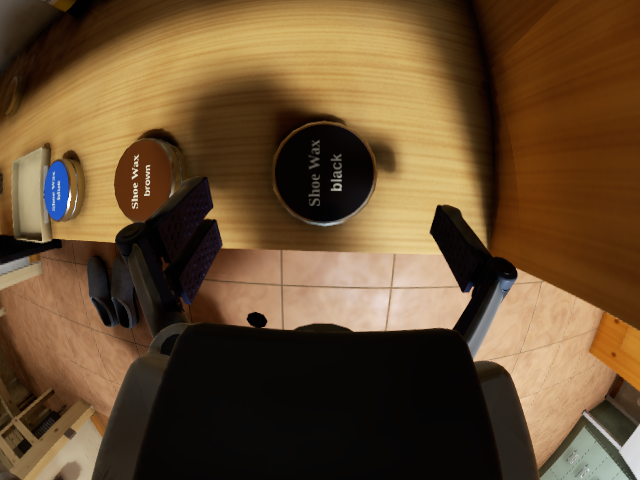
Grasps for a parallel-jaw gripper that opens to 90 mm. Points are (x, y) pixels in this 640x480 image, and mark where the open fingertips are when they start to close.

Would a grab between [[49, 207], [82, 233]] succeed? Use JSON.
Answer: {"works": false, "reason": "slips"}

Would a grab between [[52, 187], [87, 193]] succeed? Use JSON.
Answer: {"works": true}

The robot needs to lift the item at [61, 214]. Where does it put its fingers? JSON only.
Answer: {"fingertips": [[69, 228], [70, 151]]}

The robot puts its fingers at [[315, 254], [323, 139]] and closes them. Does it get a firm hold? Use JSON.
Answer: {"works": false, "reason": "finger_hits_object"}

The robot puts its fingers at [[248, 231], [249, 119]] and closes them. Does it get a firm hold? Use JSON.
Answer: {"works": false, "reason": "misses"}

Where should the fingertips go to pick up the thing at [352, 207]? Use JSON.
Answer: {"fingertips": [[264, 183], [384, 168]]}

